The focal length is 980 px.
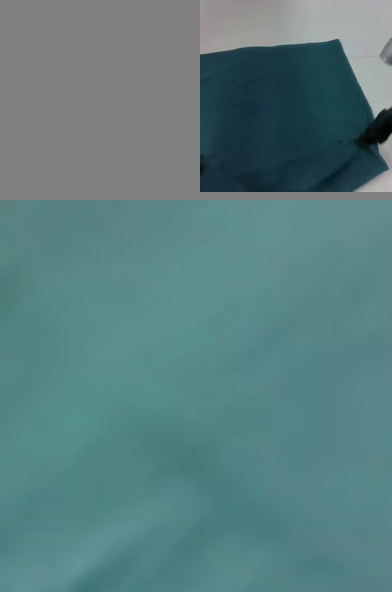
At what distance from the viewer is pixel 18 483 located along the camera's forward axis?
33.6 centimetres

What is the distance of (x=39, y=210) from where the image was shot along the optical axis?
1.238 ft

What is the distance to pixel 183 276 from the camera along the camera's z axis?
352mm

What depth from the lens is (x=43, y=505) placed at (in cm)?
33.1

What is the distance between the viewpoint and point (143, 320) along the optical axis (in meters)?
0.350

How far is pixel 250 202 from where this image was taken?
1.170 feet

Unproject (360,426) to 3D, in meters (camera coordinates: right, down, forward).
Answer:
(0.052, 0.010, 0.323)

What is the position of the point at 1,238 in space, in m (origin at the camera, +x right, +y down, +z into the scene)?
(-0.075, -0.061, 0.375)

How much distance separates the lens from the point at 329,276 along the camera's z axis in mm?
341

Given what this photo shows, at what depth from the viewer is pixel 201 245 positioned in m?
0.355

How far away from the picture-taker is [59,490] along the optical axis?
33.1 centimetres
